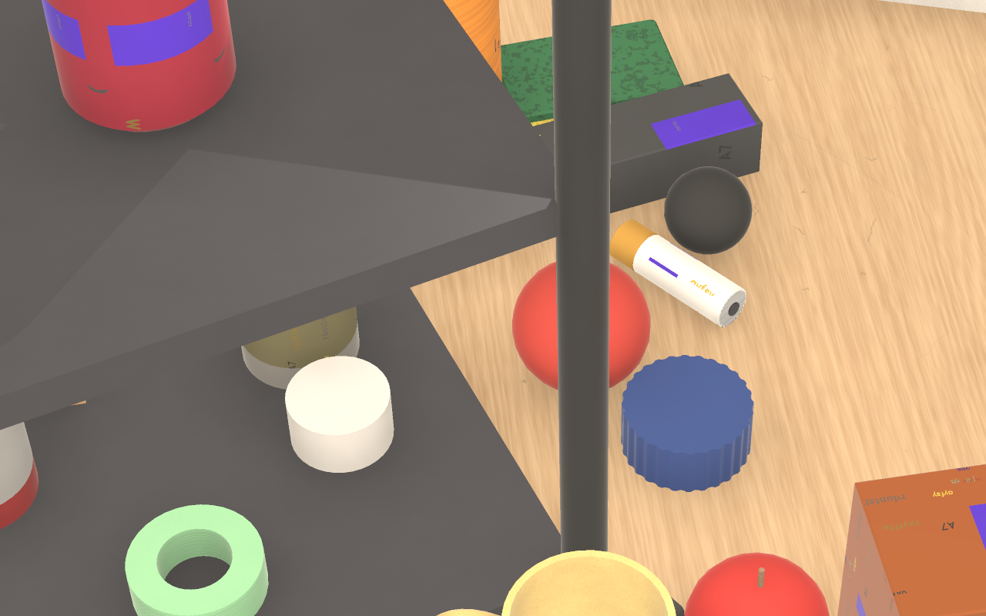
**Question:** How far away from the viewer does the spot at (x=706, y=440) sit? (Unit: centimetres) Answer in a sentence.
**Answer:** I'd estimate 101.9 cm.

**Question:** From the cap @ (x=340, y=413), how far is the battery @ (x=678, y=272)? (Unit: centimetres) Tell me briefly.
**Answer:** Around 18.8 cm, point to point.

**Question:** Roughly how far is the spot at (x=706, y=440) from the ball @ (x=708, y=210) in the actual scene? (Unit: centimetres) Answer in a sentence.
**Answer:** That's roughly 13.6 cm.

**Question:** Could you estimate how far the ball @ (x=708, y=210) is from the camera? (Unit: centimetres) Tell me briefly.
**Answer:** About 110.4 cm from the camera.

